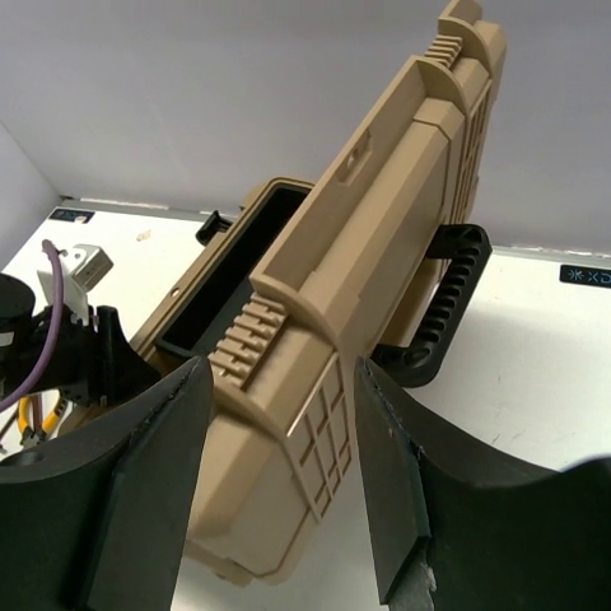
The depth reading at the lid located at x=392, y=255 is 29.6 centimeters.
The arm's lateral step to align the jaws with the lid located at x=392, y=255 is 5.8 centimeters right.
